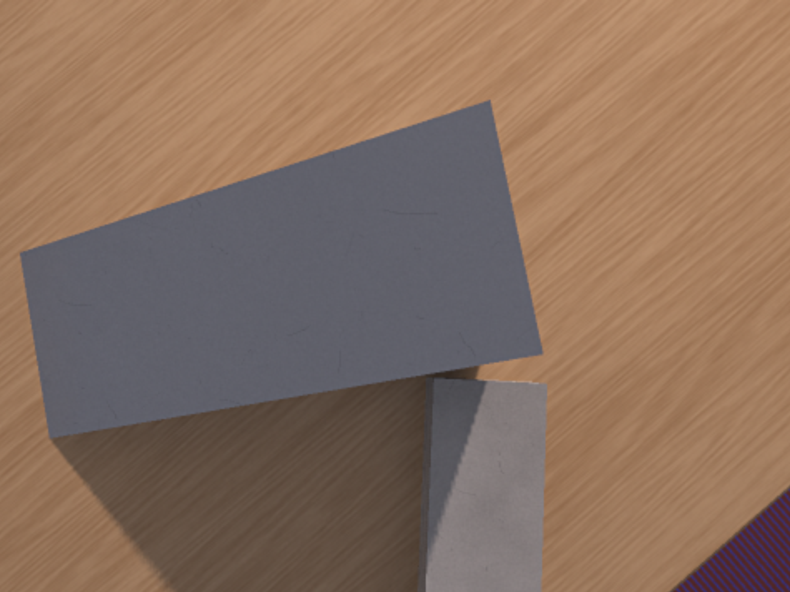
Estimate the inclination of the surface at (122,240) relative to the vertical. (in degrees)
63
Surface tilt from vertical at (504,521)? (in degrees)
90
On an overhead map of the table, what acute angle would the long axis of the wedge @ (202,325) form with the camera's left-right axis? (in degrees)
11
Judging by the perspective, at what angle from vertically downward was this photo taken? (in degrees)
6
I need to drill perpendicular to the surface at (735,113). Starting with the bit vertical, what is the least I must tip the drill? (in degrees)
0
